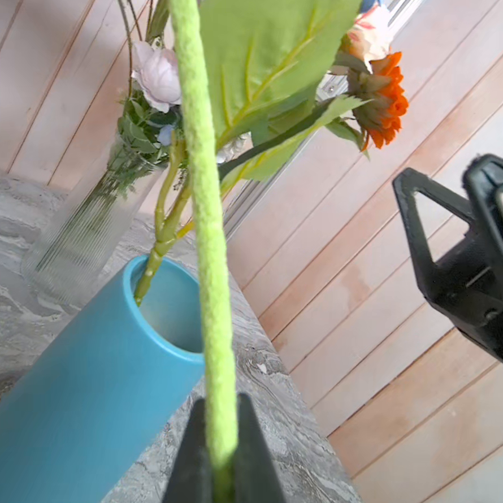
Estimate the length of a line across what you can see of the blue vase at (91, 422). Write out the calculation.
Actual span ≈ 7.9 cm
Endpoints: (30, 370), (135, 459)
Span in pixels = sqrt((135 - 30)^2 + (459 - 370)^2) = 138 px
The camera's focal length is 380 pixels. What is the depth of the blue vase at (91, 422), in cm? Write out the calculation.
Distance from the camera = focal length * actual span / span in pixels = 380 * 7.9 / 138 = 21.8 cm
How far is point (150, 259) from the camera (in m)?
0.226
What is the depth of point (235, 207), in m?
0.902
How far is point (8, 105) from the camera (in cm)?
54.8
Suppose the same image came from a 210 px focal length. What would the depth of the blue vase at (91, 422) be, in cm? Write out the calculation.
Distance from the camera = focal length * actual span / span in pixels = 210 * 7.9 / 138 = 12.0 cm
